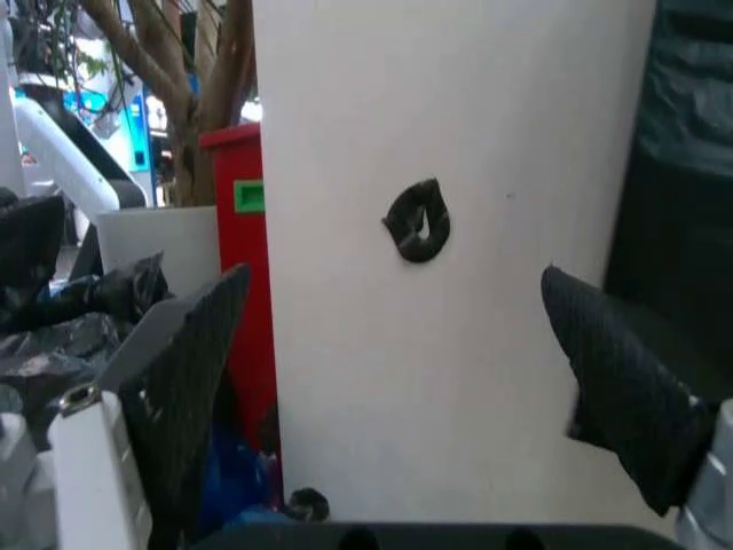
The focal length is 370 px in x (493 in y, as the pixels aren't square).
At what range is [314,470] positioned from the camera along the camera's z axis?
473mm

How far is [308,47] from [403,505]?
0.412 metres

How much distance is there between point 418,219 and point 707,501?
0.340 meters

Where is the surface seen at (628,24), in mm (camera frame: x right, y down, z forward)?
(237, -169, 330)

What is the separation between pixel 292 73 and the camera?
0.413 metres

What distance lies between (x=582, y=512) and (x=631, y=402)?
0.392 meters

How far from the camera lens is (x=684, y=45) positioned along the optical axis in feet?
1.017

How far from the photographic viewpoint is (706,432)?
0.070 metres

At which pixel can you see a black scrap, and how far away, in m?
(418, 222), 0.401 m

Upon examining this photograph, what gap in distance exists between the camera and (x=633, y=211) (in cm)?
34.2

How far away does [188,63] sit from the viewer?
830 mm

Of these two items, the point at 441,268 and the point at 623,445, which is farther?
the point at 441,268

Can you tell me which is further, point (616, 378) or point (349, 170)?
point (349, 170)

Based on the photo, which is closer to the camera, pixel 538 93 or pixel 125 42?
pixel 538 93

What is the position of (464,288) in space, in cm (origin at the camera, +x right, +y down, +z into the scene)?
(10.7, 0.9, 39.7)

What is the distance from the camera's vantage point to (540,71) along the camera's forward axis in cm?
35.3

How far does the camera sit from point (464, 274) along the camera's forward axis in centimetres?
39.5

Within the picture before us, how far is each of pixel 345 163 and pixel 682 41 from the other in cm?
31.1
